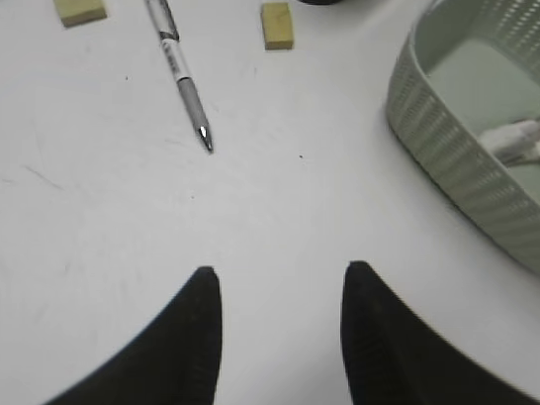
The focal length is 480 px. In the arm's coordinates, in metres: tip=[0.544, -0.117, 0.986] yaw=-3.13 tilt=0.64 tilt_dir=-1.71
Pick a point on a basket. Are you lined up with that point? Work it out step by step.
Basket: at (444, 158)
Spot straight below the gripper: (245, 302)
Error right in the picture: about 0.126 m
Error up in the picture: about 0.089 m
Picture right, in the arm's axes = (cos(yaw), sin(yaw)) = (cos(-3.13), sin(-3.13)) = (-1.000, -0.012)
Picture up, in the arm's axes = (-sin(yaw), cos(yaw)) = (0.012, -1.000)
Move = error right * picture right + error up * picture up = 0.126 * (-1.000, -0.012) + 0.089 * (0.012, -1.000) = (-0.125, -0.091) m
New position = tip + move = (0.544, -0.117) + (-0.125, -0.091) = (0.419, -0.208) m
Distance to move = sqrt((-0.125)^2 + (-0.091)^2) = 0.155 m
Lined up (within 0.02 m)? 0.155 >= 0.02, so no
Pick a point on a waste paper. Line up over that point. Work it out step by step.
Waste paper: at (523, 143)
Spot straight below the gripper: (245, 302)
Error right in the picture: about 0.196 m
Error up in the picture: about 0.109 m
Picture right, in the arm's axes = (cos(yaw), sin(yaw)) = (cos(-3.13), sin(-3.13)) = (-1.000, -0.012)
Picture up, in the arm's axes = (-sin(yaw), cos(yaw)) = (0.012, -1.000)
Move = error right * picture right + error up * picture up = 0.196 * (-1.000, -0.012) + 0.109 * (0.012, -1.000) = (-0.195, -0.111) m
New position = tip + move = (0.544, -0.117) + (-0.195, -0.111) = (0.349, -0.228) m
Distance to move = sqrt((-0.195)^2 + (-0.111)^2) = 0.224 m
Lined up before moving (within 0.02 m)? 0.224 >= 0.02, so no
